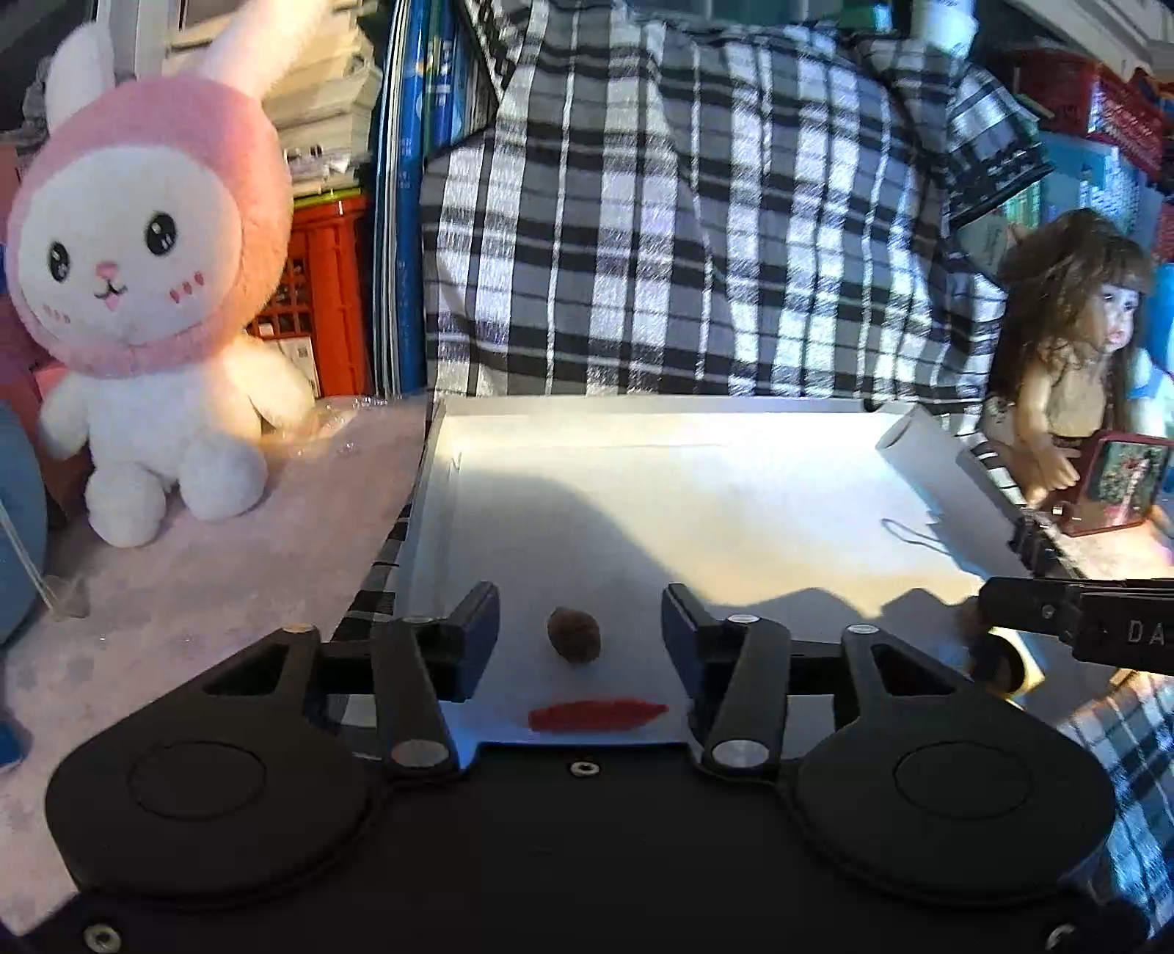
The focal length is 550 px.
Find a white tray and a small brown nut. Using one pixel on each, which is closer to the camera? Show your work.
White tray: at (660, 478), depth ≈ 28.5 cm
Small brown nut: at (573, 635), depth ≈ 19.1 cm
Depths: 19.1 < 28.5
Answer: small brown nut
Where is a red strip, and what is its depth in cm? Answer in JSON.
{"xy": [597, 714], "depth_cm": 16.8}
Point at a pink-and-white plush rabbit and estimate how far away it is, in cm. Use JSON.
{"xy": [147, 309], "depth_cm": 17.8}
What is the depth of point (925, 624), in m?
0.21
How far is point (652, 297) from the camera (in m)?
0.29
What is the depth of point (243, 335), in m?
0.26
